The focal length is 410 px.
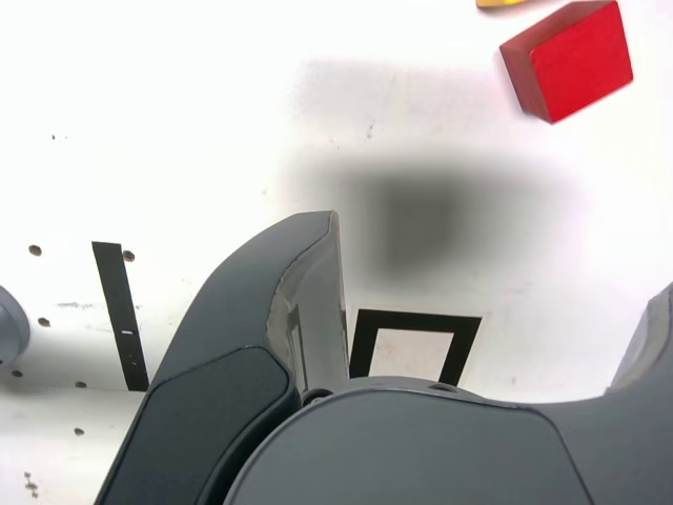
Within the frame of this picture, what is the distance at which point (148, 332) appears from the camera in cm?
32.3

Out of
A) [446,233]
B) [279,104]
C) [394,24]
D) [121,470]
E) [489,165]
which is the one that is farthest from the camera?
[446,233]

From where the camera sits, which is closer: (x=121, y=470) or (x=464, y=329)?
(x=121, y=470)

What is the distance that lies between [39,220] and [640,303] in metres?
0.441

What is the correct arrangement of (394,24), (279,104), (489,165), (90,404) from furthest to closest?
(90,404) > (489,165) > (279,104) > (394,24)

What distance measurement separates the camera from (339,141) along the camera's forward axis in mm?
248

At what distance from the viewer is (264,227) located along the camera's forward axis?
0.277m

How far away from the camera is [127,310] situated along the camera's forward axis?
31.2 centimetres

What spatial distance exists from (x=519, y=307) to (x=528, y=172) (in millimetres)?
111

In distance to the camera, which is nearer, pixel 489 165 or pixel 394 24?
pixel 394 24

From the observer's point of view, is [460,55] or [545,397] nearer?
[460,55]

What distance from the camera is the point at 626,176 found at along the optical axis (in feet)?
0.856

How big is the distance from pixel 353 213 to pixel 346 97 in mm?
73

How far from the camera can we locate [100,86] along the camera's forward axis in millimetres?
230

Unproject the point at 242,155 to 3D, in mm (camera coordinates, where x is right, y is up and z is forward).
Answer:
(-56, 60, 251)

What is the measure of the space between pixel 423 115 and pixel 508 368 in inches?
9.11

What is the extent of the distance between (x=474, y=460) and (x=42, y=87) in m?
0.282

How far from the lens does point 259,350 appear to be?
2.90 inches

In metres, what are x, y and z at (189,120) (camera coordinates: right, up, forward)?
(-0.084, 0.078, 0.240)

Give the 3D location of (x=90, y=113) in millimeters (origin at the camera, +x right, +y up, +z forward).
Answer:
(-141, 82, 237)

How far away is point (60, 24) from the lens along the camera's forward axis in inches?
8.43

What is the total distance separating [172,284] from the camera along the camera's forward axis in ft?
0.984

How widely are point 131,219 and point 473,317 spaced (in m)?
0.259
